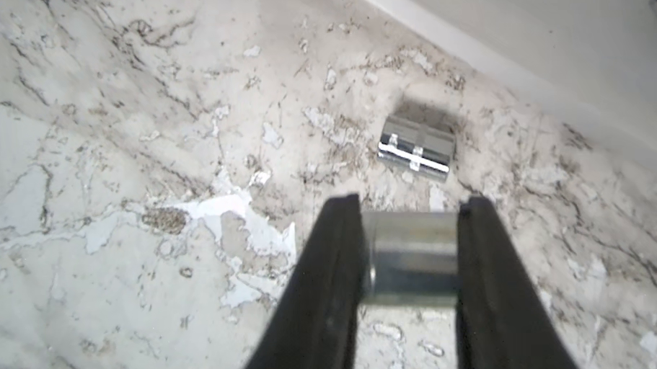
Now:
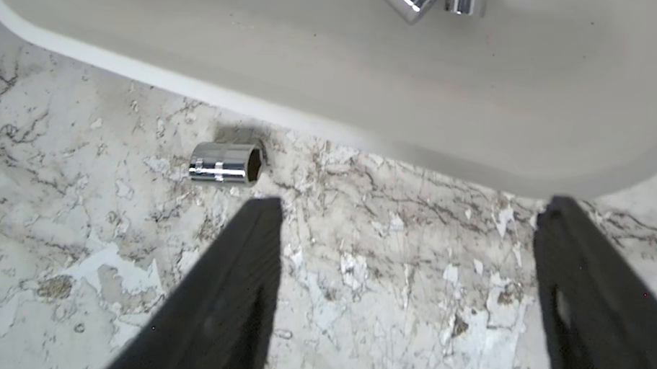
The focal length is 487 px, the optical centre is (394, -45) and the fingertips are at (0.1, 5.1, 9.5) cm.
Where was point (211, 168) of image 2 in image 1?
[408, 151]
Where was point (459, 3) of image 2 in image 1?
out of view
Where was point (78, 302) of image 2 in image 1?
[190, 243]
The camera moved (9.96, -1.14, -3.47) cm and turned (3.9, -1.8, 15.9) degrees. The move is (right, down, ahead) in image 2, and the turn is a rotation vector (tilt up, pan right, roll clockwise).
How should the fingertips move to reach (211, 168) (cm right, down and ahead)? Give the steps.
Match in image 1: (408, 151)
Lens distortion: small
Without the rotation = (408, 151) rotated by (-3.9, 1.8, -15.9) degrees = (483, 177)
Disparity in x = 483 − 211 = 272 px
Pixels from centre = 483 − 394 = 89 px
Depth = (focal length × move right − pixels from centre × move ahead) ÷ disparity = (487 × 9.96 − 89 × (-3.47)) ÷ 272 = (4850.52 − (-308.83)) ÷ 272 = 5159.35 ÷ 272 = 19.0 cm
Right of the camera ≈ -7.1 cm
Down from the camera ≈ 7.8 cm
From the fingertips = (right, down, depth) − fingertips = (-7.1, 7.8, 19.0) − (0.1, 5.1, 9.5) = (-7.2, 2.7, 9.5) cm
Between the fingers? no
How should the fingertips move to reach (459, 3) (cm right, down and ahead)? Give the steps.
Match in image 1: out of view, so can't triangulate
Depth ≈ 18.2 cm
Right of the camera = (x − centre x) × depth ÷ focal length = (459 − 394) × 18.2 ÷ 487 = 2.4 cm
Down from the camera = (y − centre y) × depth ÷ focal length = (3 − (-45)) × 18.2 ÷ 487 = 1.8 cm
From the fingertips = (right, down, depth) − fingertips = (2.4, 1.8, 18.2) − (0.1, 5.1, 9.5) = (2.3, -3.3, 8.7) cm
Between the fingers? no
